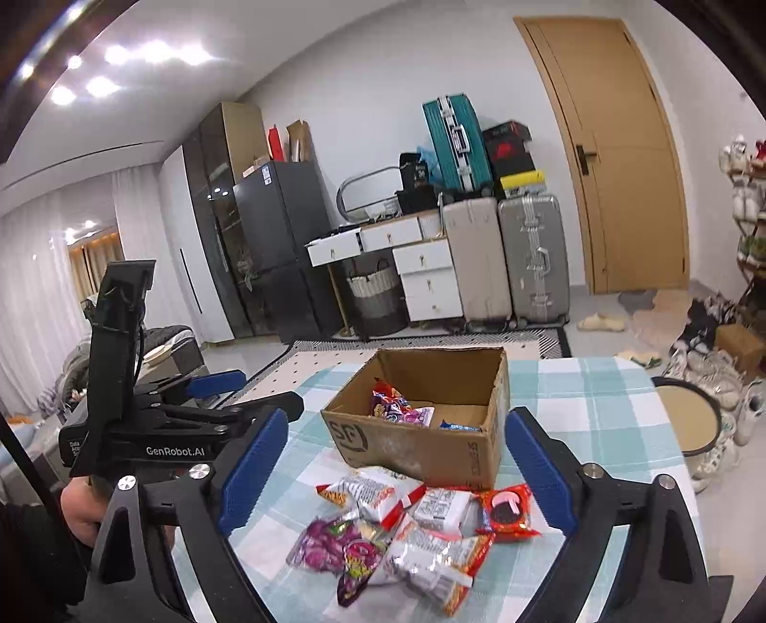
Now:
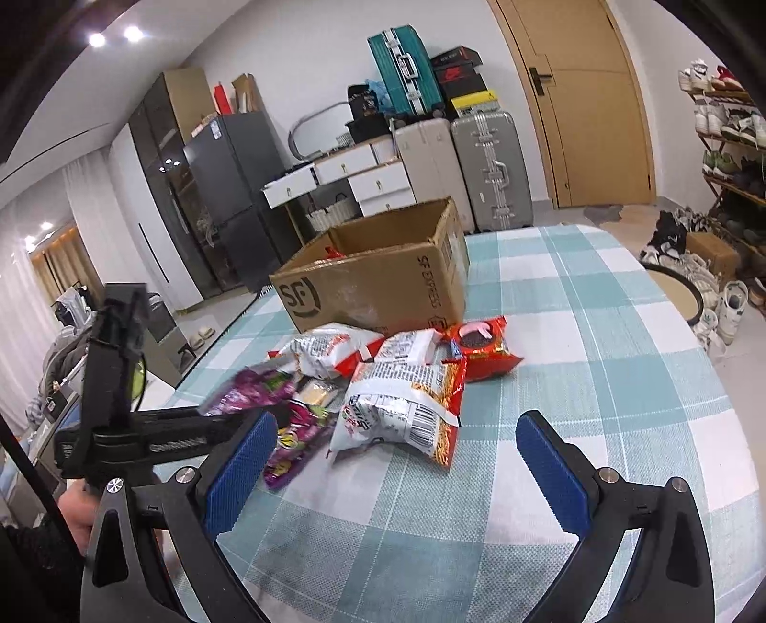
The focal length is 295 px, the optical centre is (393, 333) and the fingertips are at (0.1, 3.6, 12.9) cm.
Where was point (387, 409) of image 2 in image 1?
[417, 574]
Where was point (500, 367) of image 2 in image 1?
[521, 537]
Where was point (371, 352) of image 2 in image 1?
[412, 501]
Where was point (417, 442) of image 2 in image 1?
[434, 598]
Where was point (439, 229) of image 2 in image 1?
[491, 409]
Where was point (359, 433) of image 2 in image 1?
[393, 578]
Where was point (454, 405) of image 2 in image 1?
[473, 570]
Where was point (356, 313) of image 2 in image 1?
[402, 463]
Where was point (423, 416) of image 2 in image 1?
[444, 583]
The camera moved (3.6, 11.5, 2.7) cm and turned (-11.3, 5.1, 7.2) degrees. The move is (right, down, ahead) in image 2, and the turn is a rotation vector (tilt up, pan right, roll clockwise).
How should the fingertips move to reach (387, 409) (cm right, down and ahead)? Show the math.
Same point in image 1: (417, 574)
Lens distortion: too large to triangulate
Estimated depth ≈ 20.3 cm
Right of the camera ≈ -0.5 cm
Down from the camera ≈ 5.4 cm
From the fingertips = (right, down, depth) - fingertips = (-0.5, 5.4, 20.3) - (0.1, 3.6, 12.9) = (-0.6, 1.8, 7.4) cm
Between the fingers? no
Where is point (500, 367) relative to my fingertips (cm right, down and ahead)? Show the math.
Same point in image 1: (521, 537)
Lens distortion: too large to triangulate
Estimated depth ≈ 25.0 cm
Right of the camera ≈ 9.6 cm
Down from the camera ≈ 3.1 cm
From the fingertips = (right, down, depth) - fingertips = (9.6, 3.1, 25.0) - (0.1, 3.6, 12.9) = (9.5, -0.5, 12.1) cm
Between the fingers? no
